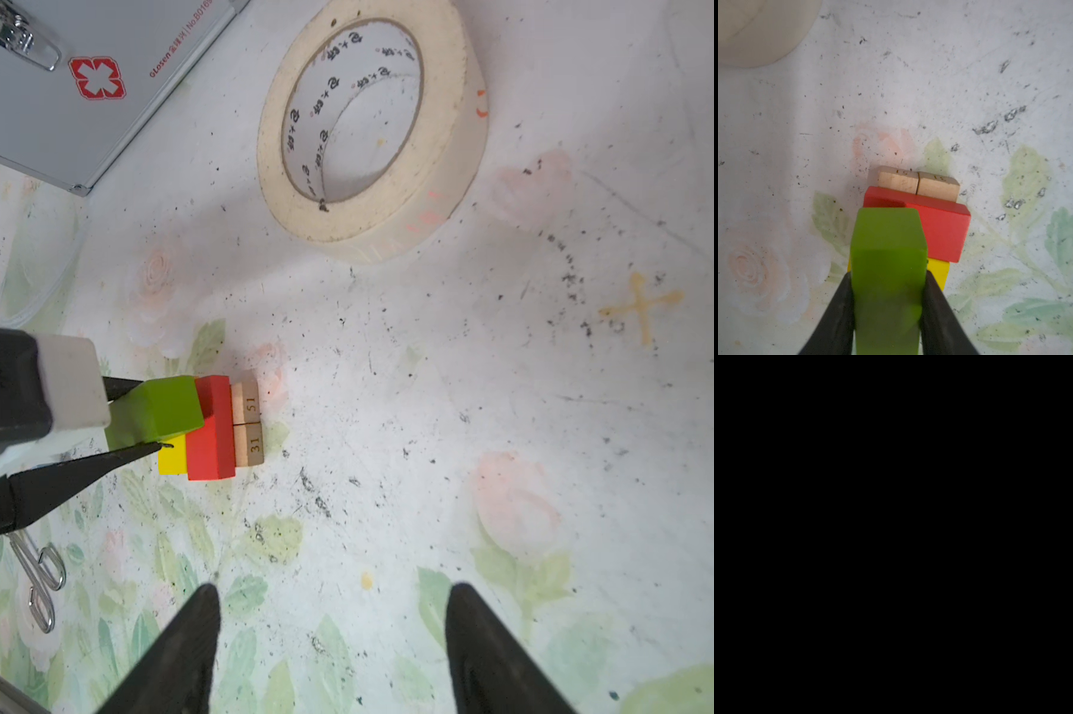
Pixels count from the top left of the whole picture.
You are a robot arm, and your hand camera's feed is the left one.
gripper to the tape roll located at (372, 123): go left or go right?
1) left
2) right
2
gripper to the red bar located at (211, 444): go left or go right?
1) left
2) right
1
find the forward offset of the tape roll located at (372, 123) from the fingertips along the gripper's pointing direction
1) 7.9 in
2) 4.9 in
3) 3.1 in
1
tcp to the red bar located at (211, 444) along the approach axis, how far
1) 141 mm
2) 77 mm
1
